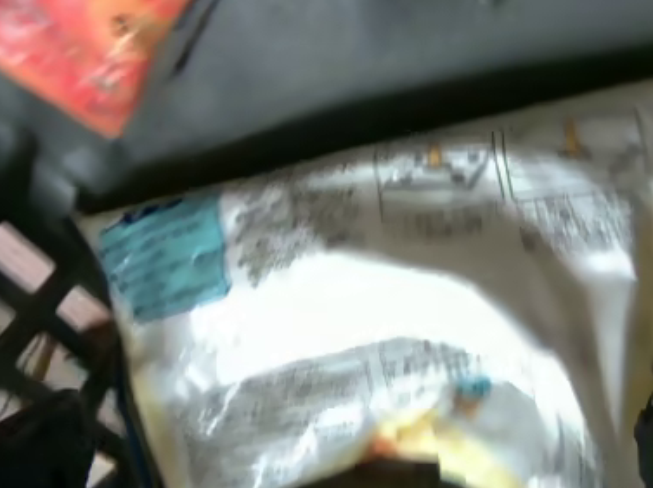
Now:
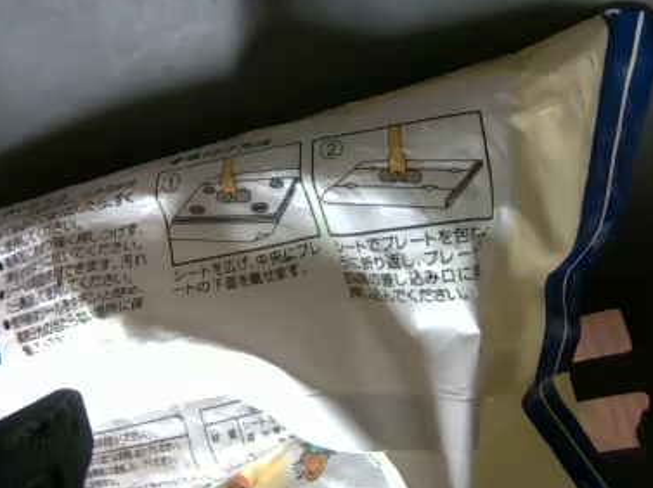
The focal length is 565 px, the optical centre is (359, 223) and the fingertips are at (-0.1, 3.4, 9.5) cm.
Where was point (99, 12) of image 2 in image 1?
[345, 33]
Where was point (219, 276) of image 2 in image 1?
[419, 228]
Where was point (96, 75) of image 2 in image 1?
[328, 82]
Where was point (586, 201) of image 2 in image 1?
out of view
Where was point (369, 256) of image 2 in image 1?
[545, 216]
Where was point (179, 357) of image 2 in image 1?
[388, 281]
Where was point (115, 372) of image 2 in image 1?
[329, 301]
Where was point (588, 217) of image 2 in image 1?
out of view
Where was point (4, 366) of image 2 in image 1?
[230, 298]
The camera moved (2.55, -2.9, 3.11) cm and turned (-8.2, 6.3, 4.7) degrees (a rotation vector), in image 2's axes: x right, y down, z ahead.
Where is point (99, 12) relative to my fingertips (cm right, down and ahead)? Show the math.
Match in image 1: (345, 33)
Lens distortion: small
With the camera's turn undone = (345, 33) rotated by (8.2, -6.3, -4.7) degrees = (259, -60)
Disparity in x = 259 - 99 = 160 px
Pixels from centre = 259 - 359 = -100 px
Depth = (focal length * move right - pixels from centre * move ahead) / disparity = (565 * 2.55 - (-100) * 3.11) / 160 = (1440.75 - (-311)) / 160 = 1751.75 / 160 = 10.9 cm
Right of the camera = (x - centre x) * depth / focal length = (99 - 359) * 10.9 / 565 = -5.0 cm
Down from the camera = (y - centre y) * depth / focal length = (12 - 223) * 10.9 / 565 = -4.1 cm
Offset = (right, down, depth) - fingertips = (-5.0, -4.1, 10.9) - (-0.1, 3.4, 9.5) = (-4.9, -7.5, 1.4) cm
Between the fingers? no
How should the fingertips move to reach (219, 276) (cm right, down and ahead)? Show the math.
Match in image 1: (419, 228)
Lens distortion: small
With the camera's turn undone = (419, 228) rotated by (8.2, -6.3, -4.7) degrees = (354, 144)
Disparity in x = 354 - 219 = 135 px
Pixels from centre = 354 - 359 = -5 px
Depth = (focal length * move right - pixels from centre * move ahead) / disparity = (565 * 2.55 - (-5) * 3.11) / 135 = (1440.75 - (-15.55)) / 135 = 1456.3 / 135 = 10.8 cm
Right of the camera = (x - centre x) * depth / focal length = (219 - 359) * 10.8 / 565 = -2.7 cm
Down from the camera = (y - centre y) * depth / focal length = (276 - 223) * 10.8 / 565 = 1.0 cm
Offset = (right, down, depth) - fingertips = (-2.7, 1.0, 10.8) - (-0.1, 3.4, 9.5) = (-2.6, -2.4, 1.3) cm
Between the fingers? no
